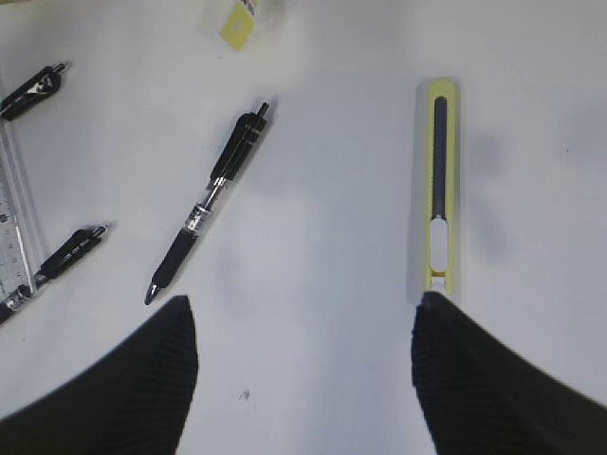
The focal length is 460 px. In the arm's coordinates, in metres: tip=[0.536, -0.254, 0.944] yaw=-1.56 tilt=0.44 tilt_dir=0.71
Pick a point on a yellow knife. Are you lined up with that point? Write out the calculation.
Yellow knife: pixel (437, 190)
Going straight down, the gripper lands at: (370, 229)
Offset right in the image ≈ 0.036 m
Offset up in the image ≈ 0.023 m
Image right, in the arm's axes = (cos(yaw), sin(yaw)) = (cos(-1.56), sin(-1.56)) = (0.011, -1.000)
Image up, in the arm's axes = (-sin(yaw), cos(yaw)) = (1.000, 0.011)
Move = offset right × image right + offset up × image up = 0.036 × (0.011, -1.000) + 0.023 × (1.000, 0.011) = (0.023, -0.036) m
Goal = tip + move = (0.536, -0.254) + (0.023, -0.036) = (0.559, -0.290) m
Length of the move = √(0.023² + (-0.036)²) = 0.043 m
Lined up (within 0.02 m)? 0.043 ≥ 0.02, so no
